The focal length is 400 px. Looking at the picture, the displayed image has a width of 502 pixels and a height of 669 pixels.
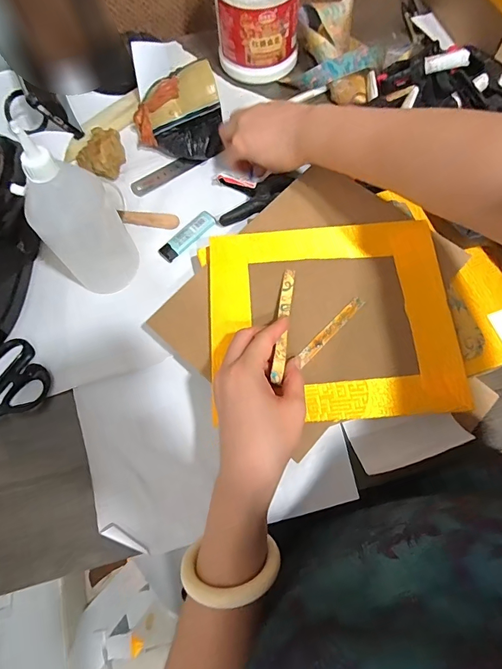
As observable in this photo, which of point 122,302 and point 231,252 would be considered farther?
point 122,302

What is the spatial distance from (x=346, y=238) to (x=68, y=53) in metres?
0.496

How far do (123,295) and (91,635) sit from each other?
2.864 ft

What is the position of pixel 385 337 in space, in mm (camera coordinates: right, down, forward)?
(129, 3, 380)

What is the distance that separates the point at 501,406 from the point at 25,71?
2.522 ft

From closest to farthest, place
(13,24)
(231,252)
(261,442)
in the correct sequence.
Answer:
(261,442), (231,252), (13,24)

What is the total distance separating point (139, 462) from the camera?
1.295 ft

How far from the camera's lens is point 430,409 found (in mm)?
357

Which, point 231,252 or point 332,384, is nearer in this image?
point 332,384

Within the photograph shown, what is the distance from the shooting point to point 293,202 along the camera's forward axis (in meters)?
0.450

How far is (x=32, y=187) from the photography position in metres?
0.336

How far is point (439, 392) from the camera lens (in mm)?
358

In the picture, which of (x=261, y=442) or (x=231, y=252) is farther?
(x=231, y=252)

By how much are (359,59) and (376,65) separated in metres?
0.024

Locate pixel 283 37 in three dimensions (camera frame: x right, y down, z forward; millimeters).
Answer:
(44, -396, 527)

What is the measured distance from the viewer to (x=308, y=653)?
0.697 ft

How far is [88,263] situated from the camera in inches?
15.83

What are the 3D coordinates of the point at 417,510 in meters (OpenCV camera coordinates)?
(0.107, 0.113, 0.255)

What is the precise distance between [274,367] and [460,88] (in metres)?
0.429

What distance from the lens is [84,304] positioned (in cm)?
46.4

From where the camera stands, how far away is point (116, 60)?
0.573 metres

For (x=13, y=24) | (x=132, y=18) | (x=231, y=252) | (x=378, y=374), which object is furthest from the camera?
(x=132, y=18)

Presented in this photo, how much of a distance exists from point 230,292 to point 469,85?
15.42 inches
